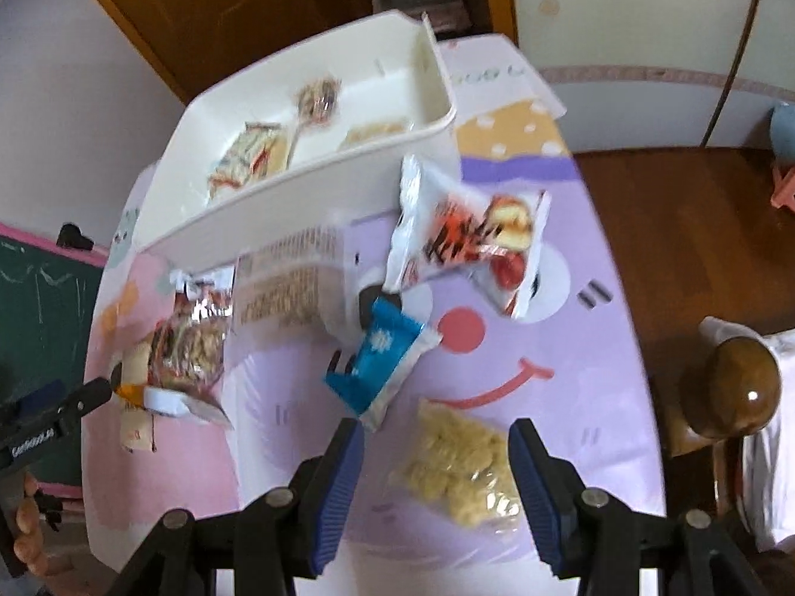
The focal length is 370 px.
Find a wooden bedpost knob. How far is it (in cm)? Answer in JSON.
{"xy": [744, 385], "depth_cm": 27.4}
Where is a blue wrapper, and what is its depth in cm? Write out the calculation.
Location: (396, 342)
Edges: (350, 407), (409, 318)
Size in pixels = √((409 - 350)² + (407 - 318)²) = 107 px
True size ≈ 7.2 cm
Distance from the camera = focal length · true size / size in pixels = 370 · 7.2 / 107 = 24.9 cm
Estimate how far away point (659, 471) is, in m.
0.196
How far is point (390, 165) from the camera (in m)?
0.233
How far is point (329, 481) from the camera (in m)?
0.085
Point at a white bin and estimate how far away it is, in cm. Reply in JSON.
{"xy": [385, 59], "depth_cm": 34.4}
